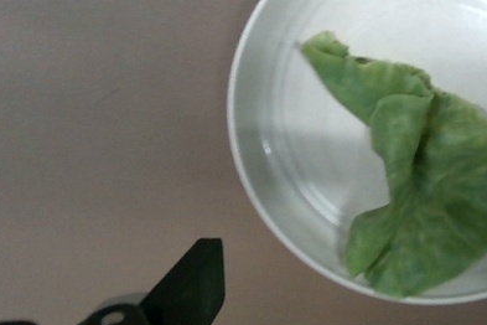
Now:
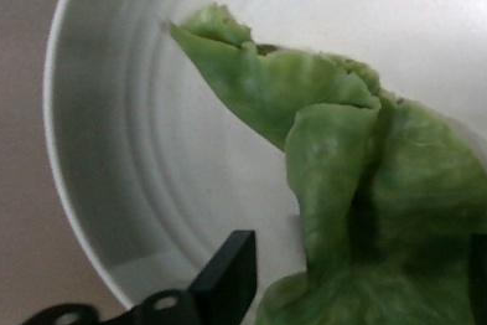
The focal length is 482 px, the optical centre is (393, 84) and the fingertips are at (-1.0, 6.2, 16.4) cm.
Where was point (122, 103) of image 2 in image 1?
[265, 94]
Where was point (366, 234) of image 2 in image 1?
[422, 180]
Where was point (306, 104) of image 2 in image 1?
[385, 95]
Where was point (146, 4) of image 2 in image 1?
[285, 31]
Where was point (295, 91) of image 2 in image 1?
[379, 86]
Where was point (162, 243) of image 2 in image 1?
[285, 186]
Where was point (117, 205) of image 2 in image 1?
[261, 160]
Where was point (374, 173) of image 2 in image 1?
[427, 139]
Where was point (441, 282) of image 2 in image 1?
[469, 215]
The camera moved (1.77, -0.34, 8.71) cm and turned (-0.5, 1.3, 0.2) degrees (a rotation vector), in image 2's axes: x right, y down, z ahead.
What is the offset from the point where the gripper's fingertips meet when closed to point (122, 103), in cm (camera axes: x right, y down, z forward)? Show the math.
Same point in image 1: (265, 94)
Lens distortion: small
Without the rotation = (265, 94) rotated by (0.5, -1.3, -0.2) degrees = (253, 90)
Disparity in x = 253 − 122 = 131 px
Pixels from centre = 253 − 393 = -140 px
Depth = (focal length × move right − pixels from centre × move ahead) / disparity = (482 × 1.77 − (-140) × 8.71) / 131 = (853.14 − (-1219.4)) / 131 = 2072.54 / 131 = 15.8 cm
Right of the camera = (x − centre x) × depth / focal length = (122 − 393) × 15.8 / 482 = -8.9 cm
Down from the camera = (y − centre y) × depth / focal length = (103 − 84) × 15.8 / 482 = 0.6 cm
From the fingertips = (right, down, depth) − fingertips = (-8.9, 0.6, 15.8) − (-1.0, 6.2, 16.4) = (-7.9, -5.6, -0.6) cm
Between the fingers? no
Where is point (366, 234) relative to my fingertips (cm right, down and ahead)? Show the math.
Same point in image 1: (422, 180)
Lens distortion: small
Without the rotation = (422, 180) rotated by (0.5, -1.3, -0.2) degrees = (411, 175)
Disparity in y = 175 − 234 = -59 px
Pixels from centre = 175 − 84 = 91 px
Depth = (focal length × move down − pixels from centre × move ahead) / disparity = (482 × (-0.34) − 91 × 8.71) / (-59) = (-163.88 − 792.61) / (-59) = -956.49 / (-59) = 16.2 cm
Right of the camera = (x − centre x) × depth / focal length = (366 − 393) × 16.2 / 482 = -0.9 cm
Down from the camera = (y − centre y) × depth / focal length = (234 − 84) × 16.2 / 482 = 5.0 cm
From the fingertips = (right, down, depth) − fingertips = (-0.9, 5.0, 16.2) − (-1.0, 6.2, 16.4) = (0.1, -1.2, -0.2) cm
Between the fingers? maybe
